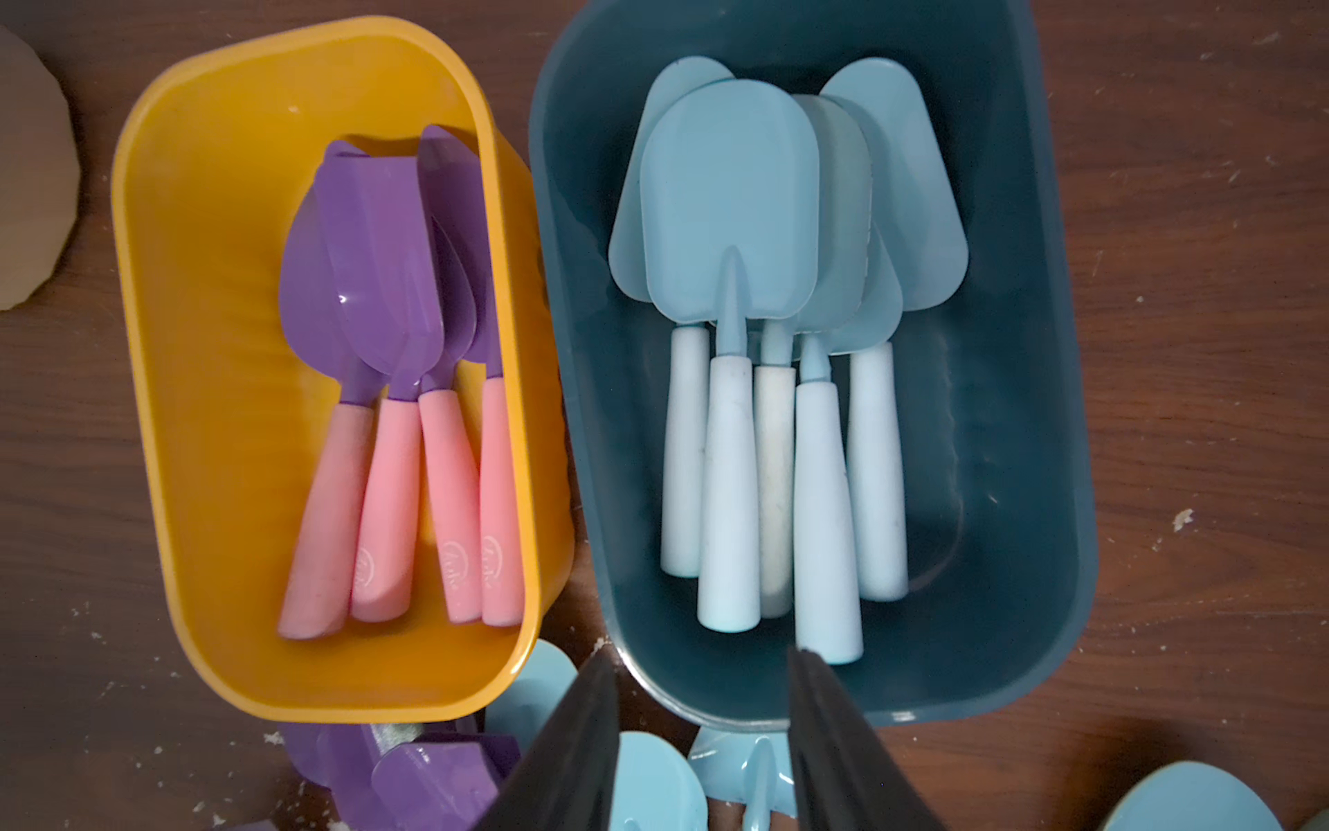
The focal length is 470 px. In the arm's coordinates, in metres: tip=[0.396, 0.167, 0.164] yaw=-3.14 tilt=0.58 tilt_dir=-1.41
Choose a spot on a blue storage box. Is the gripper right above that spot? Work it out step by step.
Blue storage box: pixel (1028, 431)
Going straight down, the gripper lands at: (697, 579)
Gap right in the image ≈ 0.125 m
Gap up in the image ≈ 0.055 m
Image right, in the arm's axes = (cos(yaw), sin(yaw)) = (cos(-3.14), sin(-3.14)) = (-1.000, -0.002)
Image up, in the arm's axes = (-sin(yaw), cos(yaw)) = (0.002, -1.000)
Move = gap right * image right + gap up * image up = 0.125 * (-1.000, -0.002) + 0.055 * (0.002, -1.000) = (-0.125, -0.055) m
Target = tip + move = (0.396, 0.167) + (-0.125, -0.055) = (0.271, 0.112) m
Length of the move = sqrt((-0.125)^2 + (-0.055)^2) = 0.137 m
Lined up (within 0.02 m)? 0.137 >= 0.02, so no
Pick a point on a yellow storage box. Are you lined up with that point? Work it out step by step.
Yellow storage box: pixel (181, 361)
Going straight down, the gripper lands at: (697, 579)
Gap right in the image ≈ -0.232 m
Gap up in the image ≈ 0.083 m
Image right, in the arm's axes = (cos(yaw), sin(yaw)) = (cos(-3.14), sin(-3.14)) = (-1.000, -0.002)
Image up, in the arm's axes = (-sin(yaw), cos(yaw)) = (0.002, -1.000)
Move = gap right * image right + gap up * image up = -0.232 * (-1.000, -0.002) + 0.083 * (0.002, -1.000) = (0.232, -0.083) m
Target = tip + move = (0.396, 0.167) + (0.232, -0.083) = (0.628, 0.084) m
Length of the move = sqrt(0.232^2 + (-0.083)^2) = 0.246 m
Lined up (within 0.02 m)? 0.246 >= 0.02, so no
